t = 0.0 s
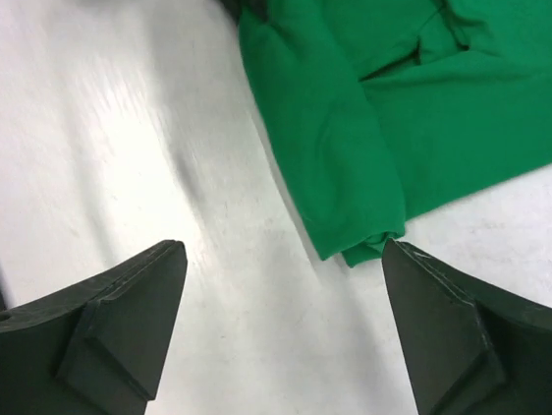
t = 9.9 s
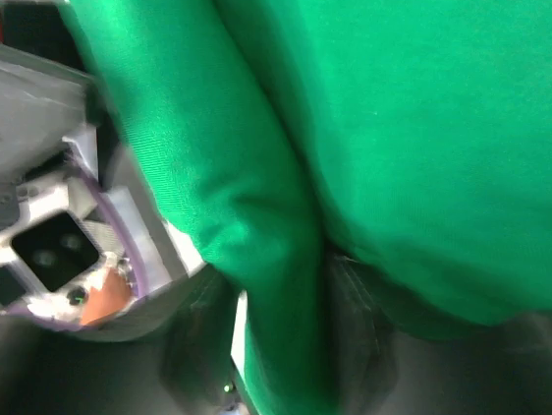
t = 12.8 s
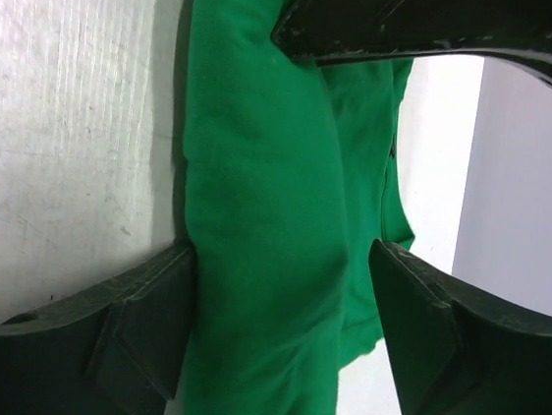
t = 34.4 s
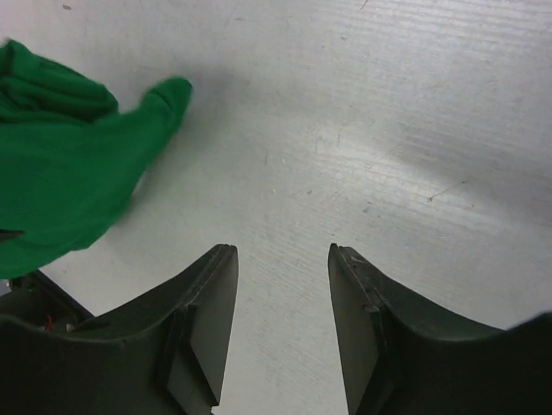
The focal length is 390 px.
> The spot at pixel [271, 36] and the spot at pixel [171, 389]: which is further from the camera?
The spot at pixel [271, 36]
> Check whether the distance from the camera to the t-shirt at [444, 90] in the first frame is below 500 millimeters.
Yes
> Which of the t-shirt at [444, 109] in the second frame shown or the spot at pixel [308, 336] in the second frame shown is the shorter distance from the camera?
The t-shirt at [444, 109] in the second frame shown
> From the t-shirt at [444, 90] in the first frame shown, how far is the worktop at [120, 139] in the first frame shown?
About 220 millimeters
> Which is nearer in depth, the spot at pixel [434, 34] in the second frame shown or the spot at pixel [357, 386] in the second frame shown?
The spot at pixel [434, 34] in the second frame shown
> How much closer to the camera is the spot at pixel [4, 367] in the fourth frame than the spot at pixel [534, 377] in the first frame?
28 millimeters
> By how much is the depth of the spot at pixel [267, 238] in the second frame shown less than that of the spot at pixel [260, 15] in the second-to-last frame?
20 millimeters
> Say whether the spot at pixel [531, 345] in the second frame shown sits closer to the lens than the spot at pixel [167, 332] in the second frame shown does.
Yes
